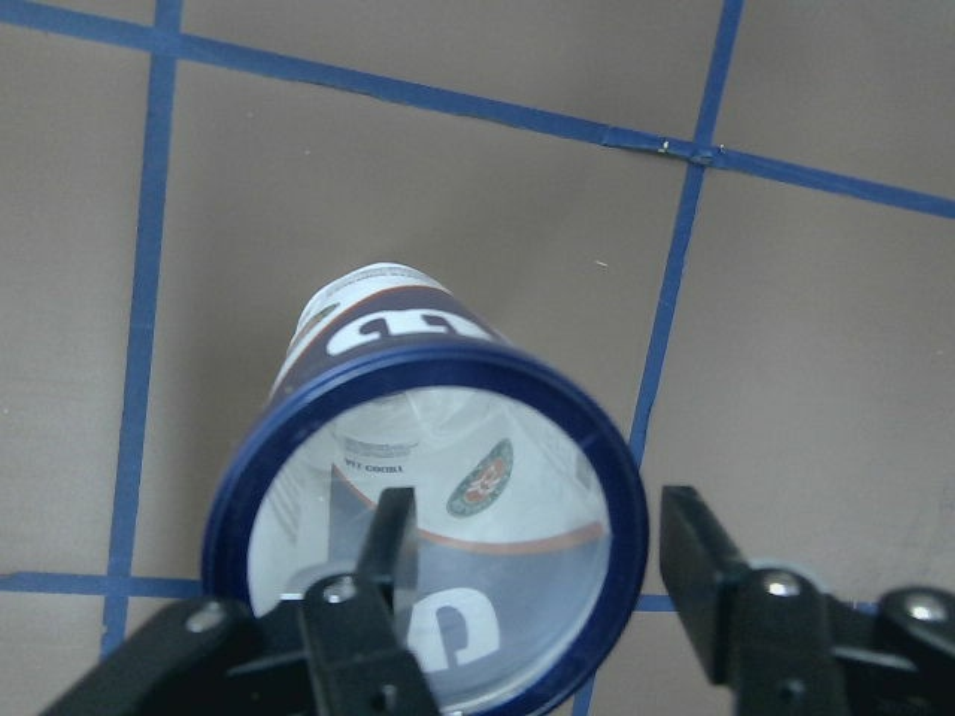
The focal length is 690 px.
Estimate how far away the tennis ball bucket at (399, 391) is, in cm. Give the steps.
Real size ≈ 9.5 cm
Edge pixels: (266, 407), (635, 596)
Apparent size = √((635 − 266)² + (596 − 407)²) = 415 px
Depth = focal length × real size ÷ apparent size = 690 × 9.5 ÷ 415 = 15.8 cm
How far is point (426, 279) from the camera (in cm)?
29.5
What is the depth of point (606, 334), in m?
0.347
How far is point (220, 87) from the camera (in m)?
0.291
